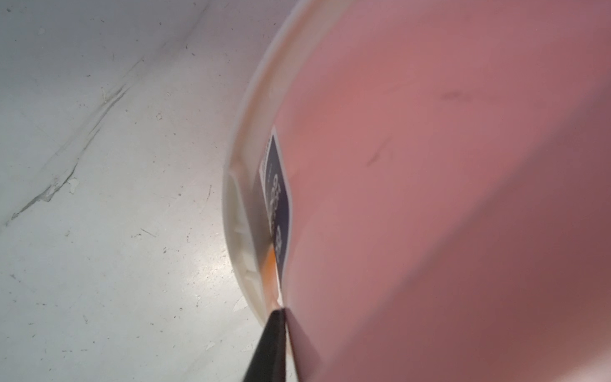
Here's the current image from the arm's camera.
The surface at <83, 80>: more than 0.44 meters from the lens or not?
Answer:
no
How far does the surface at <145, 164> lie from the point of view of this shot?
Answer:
0.220 meters
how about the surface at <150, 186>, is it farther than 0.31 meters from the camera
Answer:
no
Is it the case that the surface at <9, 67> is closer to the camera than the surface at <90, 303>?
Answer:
yes
